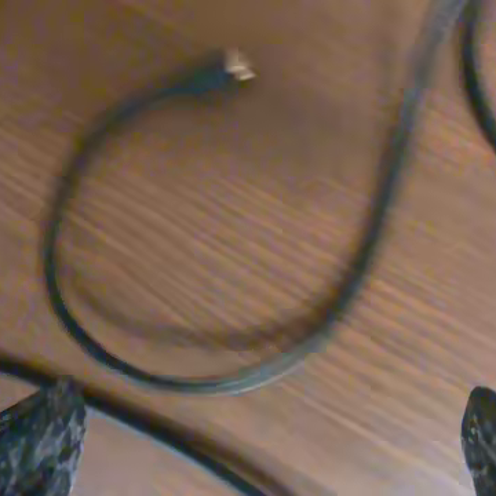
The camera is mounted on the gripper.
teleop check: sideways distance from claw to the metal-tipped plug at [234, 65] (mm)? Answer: Left: 20 mm
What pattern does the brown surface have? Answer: streaky wood grain
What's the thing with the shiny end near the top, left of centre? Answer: a cable connector
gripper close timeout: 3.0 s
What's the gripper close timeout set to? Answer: The gripper close timeout is 3.0 s.
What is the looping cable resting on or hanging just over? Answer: It is over a brown wooden surface.
